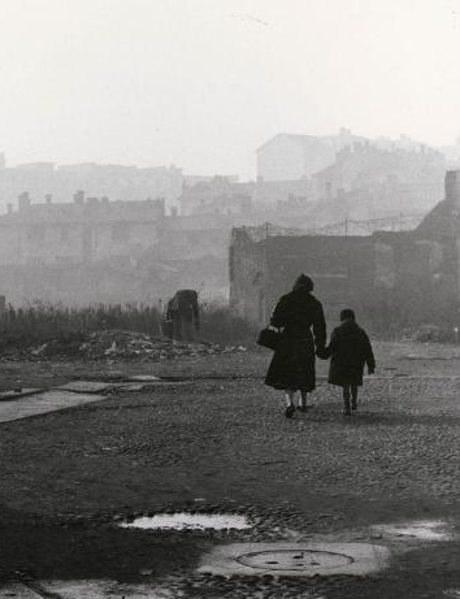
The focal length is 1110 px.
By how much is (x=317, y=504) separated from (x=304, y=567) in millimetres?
1860

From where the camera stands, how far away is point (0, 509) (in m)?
7.37

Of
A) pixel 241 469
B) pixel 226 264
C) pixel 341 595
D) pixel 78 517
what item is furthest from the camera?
pixel 226 264

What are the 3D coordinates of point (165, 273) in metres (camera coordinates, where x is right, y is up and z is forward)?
(-4.06, 1.64, 70.08)

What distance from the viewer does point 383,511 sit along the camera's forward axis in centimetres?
723

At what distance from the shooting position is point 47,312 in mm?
30395

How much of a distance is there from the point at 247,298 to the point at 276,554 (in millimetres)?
42240

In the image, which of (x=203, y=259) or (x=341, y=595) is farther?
(x=203, y=259)

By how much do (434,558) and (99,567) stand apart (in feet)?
5.78

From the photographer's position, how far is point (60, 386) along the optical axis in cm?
1609

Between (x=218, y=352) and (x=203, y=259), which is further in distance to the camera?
(x=203, y=259)

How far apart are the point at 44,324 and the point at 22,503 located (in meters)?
20.1

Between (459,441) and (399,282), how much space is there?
122 ft

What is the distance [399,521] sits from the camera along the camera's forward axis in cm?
688

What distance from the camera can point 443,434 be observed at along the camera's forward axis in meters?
10.5

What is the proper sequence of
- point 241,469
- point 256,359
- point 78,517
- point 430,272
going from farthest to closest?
point 430,272, point 256,359, point 241,469, point 78,517

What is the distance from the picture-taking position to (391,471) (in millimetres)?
8670

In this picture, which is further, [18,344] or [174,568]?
[18,344]

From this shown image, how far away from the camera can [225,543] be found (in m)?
6.30

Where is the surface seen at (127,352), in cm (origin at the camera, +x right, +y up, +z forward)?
(-218, -114, 2376)

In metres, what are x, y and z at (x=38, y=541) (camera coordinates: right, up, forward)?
(-1.10, -1.39, 6.36)

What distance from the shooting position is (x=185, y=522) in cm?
696

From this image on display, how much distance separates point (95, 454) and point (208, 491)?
211 cm
